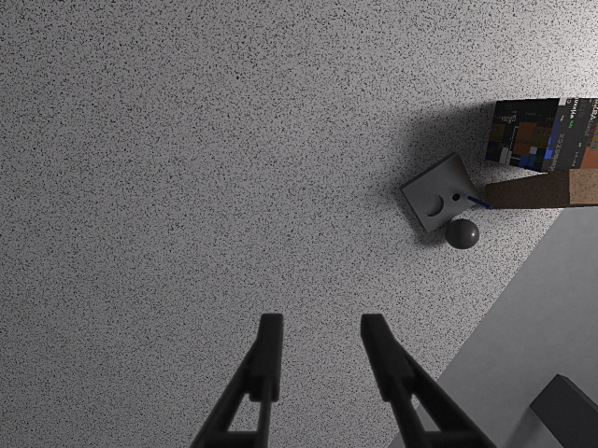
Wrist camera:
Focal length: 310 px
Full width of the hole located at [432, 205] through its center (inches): 1.2 inches
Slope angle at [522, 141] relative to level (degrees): 90 degrees
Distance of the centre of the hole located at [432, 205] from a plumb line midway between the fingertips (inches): 7.0 inches
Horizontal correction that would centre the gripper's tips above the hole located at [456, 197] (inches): 8.1 inches
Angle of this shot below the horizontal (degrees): 70 degrees
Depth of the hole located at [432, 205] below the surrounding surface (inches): 0.3 inches
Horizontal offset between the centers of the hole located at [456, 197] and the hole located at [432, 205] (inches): 1.2 inches
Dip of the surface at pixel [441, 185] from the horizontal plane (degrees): 0 degrees
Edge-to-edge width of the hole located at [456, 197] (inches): 0.4 inches
